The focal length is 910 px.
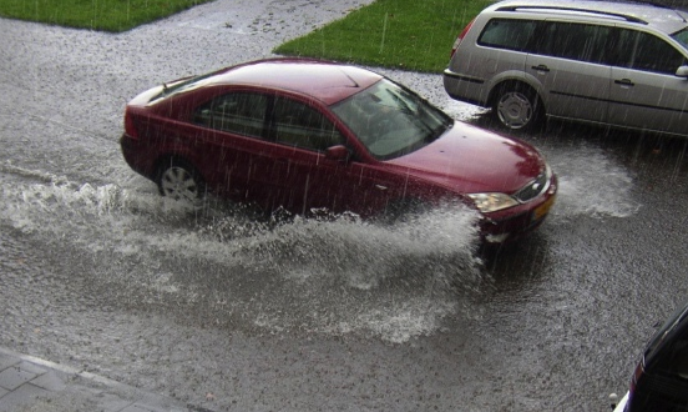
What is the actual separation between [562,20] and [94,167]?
6440mm

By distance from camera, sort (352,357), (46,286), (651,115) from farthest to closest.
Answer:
(651,115) > (46,286) > (352,357)

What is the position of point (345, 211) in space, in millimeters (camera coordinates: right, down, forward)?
(18, 56, 8996)

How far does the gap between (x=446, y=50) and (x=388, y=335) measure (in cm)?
954

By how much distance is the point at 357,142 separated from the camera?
29.5ft

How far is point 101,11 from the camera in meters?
19.2

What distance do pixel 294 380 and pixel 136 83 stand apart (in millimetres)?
8908

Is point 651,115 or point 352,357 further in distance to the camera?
point 651,115

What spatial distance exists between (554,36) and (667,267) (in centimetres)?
461

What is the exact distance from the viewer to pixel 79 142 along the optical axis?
482 inches

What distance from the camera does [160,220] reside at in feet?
32.6

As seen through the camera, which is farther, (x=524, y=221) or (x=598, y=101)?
(x=598, y=101)

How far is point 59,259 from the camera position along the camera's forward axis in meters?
9.15

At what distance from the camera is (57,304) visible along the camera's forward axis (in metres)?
8.30

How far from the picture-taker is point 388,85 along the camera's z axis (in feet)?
33.0

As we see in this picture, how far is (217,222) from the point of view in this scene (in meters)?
9.78

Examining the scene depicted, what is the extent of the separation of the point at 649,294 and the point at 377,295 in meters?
2.44

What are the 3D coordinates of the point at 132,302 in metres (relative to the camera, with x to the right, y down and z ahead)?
(-1.93, 0.88, 8.27)

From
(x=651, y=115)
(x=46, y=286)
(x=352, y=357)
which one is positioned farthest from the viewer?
(x=651, y=115)

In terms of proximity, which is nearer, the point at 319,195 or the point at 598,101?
the point at 319,195

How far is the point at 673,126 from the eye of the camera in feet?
37.6

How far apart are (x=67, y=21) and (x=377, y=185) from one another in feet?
38.9

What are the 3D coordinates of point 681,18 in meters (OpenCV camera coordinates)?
(4.44, -2.47, 12.15)
